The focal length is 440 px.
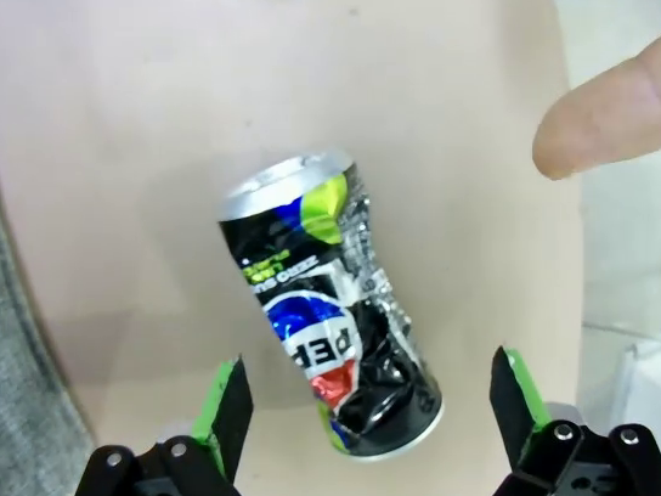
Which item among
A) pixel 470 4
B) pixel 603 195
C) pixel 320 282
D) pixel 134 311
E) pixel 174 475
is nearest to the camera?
pixel 174 475

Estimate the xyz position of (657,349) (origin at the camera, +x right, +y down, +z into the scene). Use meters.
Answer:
(1.127, 0.349, 1.214)

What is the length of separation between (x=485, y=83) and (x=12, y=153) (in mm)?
214

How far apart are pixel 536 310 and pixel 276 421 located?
0.451ft

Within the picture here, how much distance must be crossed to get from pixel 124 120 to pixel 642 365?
1.60 m

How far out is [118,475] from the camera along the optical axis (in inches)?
3.27

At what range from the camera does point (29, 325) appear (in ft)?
0.57

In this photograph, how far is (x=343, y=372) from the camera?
14.6cm

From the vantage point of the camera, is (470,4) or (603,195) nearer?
(470,4)

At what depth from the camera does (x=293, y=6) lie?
0.529ft

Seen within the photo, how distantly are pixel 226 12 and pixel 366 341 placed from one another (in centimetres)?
13.8

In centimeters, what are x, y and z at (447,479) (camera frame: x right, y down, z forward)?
(6.5, 13.0, 22.2)

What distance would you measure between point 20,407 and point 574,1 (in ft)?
4.29

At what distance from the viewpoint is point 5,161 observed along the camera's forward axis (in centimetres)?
16.5

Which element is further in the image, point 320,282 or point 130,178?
point 130,178

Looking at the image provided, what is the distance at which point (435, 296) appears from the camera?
19.4cm

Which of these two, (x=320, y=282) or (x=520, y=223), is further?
(x=520, y=223)

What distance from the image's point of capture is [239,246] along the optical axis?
0.14 metres

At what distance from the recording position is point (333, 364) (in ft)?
0.48

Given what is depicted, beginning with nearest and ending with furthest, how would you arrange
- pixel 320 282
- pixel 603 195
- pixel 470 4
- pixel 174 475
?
1. pixel 174 475
2. pixel 320 282
3. pixel 470 4
4. pixel 603 195

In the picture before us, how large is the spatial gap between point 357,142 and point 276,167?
0.03 meters

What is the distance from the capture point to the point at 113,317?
187 millimetres

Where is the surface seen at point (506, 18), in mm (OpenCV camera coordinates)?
(76, -101, 167)
